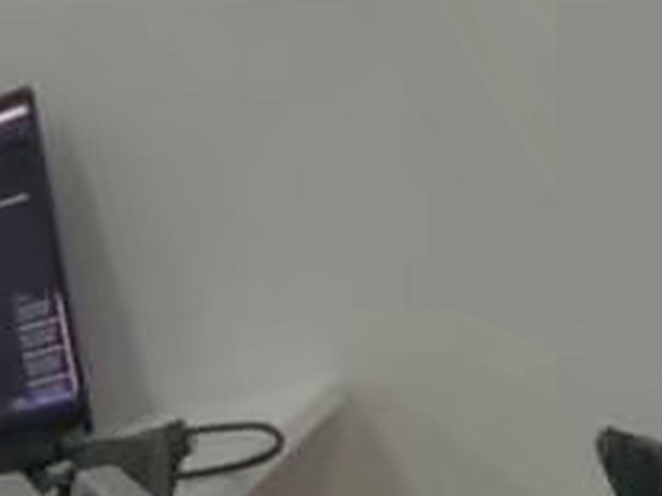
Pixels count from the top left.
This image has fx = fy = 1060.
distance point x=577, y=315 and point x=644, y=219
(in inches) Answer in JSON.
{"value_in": 3.0}
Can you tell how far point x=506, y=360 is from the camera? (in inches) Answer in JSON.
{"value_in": 27.9}
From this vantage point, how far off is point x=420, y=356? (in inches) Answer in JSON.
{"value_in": 28.7}
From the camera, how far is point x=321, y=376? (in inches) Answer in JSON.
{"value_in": 29.9}
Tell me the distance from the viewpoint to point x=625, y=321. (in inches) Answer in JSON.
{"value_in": 26.6}
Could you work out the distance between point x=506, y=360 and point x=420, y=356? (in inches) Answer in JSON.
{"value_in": 2.4}
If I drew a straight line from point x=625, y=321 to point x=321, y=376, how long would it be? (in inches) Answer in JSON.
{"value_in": 8.6}
